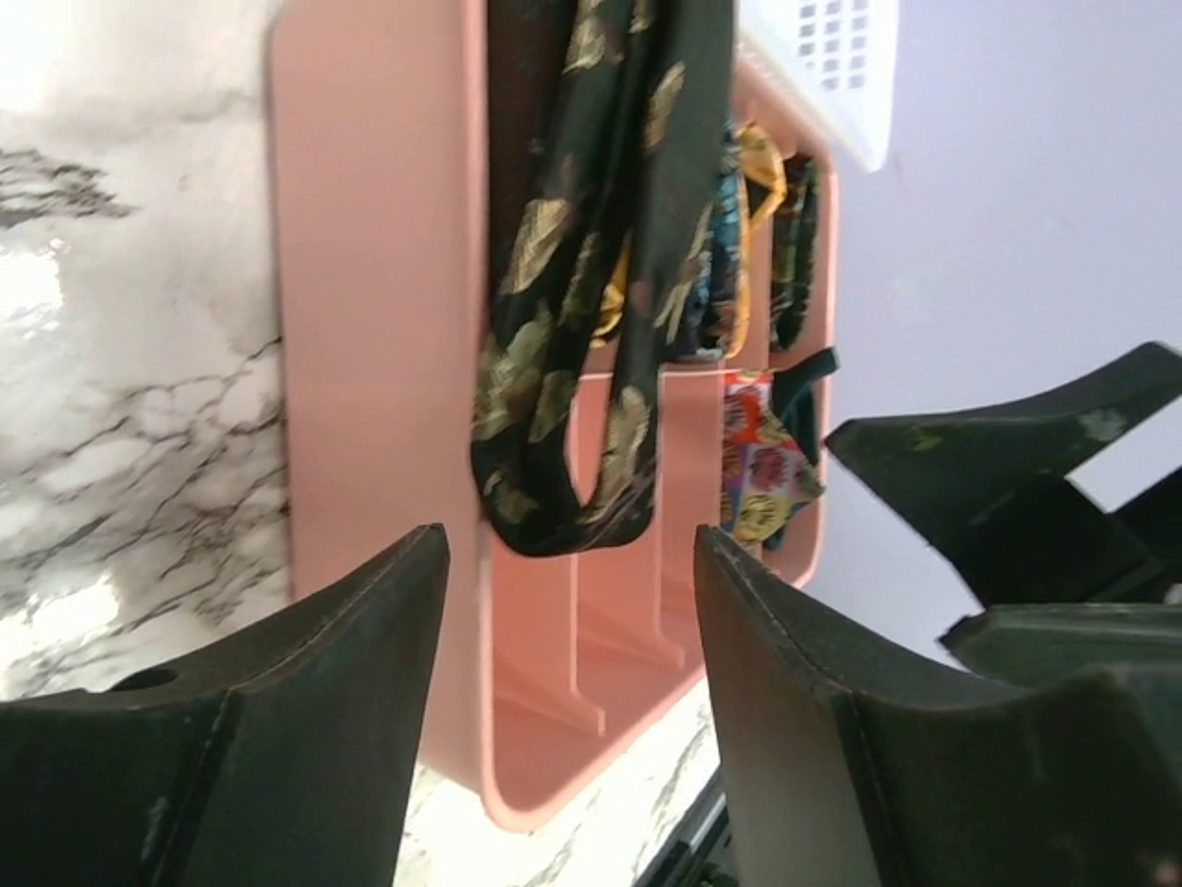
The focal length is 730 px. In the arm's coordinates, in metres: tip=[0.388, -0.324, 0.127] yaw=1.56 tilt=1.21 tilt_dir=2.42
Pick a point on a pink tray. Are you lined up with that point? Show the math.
Pink tray: pixel (567, 655)
Where the gripper would land, going straight down: (541, 540)
Offset right in the picture ~ 0.066 m
Offset up in the picture ~ -0.052 m
Picture right, in the arm's axes = (cos(yaw), sin(yaw)) = (cos(1.56), sin(1.56)) = (0.011, 1.000)
Picture up, in the arm's axes = (-sin(yaw), cos(yaw)) = (-1.000, 0.011)
Move = offset right * picture right + offset up * picture up = 0.066 * (0.011, 1.000) + (-0.052) * (-1.000, 0.011) = (0.053, 0.065) m
Goal = tip + move = (0.388, -0.324) + (0.053, 0.065) = (0.441, -0.259) m
Length of the move = sqrt(0.053**2 + 0.065**2) = 0.084 m
Lined up (within 0.02 m)? 0.084 >= 0.02, so no
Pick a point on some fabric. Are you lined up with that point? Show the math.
Fabric: pixel (630, 157)
Where the gripper would land, going straight down: (541, 540)
Offset right in the picture ~ 0.015 m
Offset up in the picture ~ 0.080 m
Picture right, in the arm's axes = (cos(yaw), sin(yaw)) = (cos(1.56), sin(1.56)) = (0.011, 1.000)
Picture up, in the arm's axes = (-sin(yaw), cos(yaw)) = (-1.000, 0.011)
Move = offset right * picture right + offset up * picture up = 0.015 * (0.011, 1.000) + 0.080 * (-1.000, 0.011) = (-0.080, 0.016) m
Goal = tip + move = (0.388, -0.324) + (-0.080, 0.016) = (0.308, -0.308) m
Length of the move = sqrt((-0.080)**2 + 0.016**2) = 0.082 m
Lined up (within 0.02 m)? 0.082 >= 0.02, so no
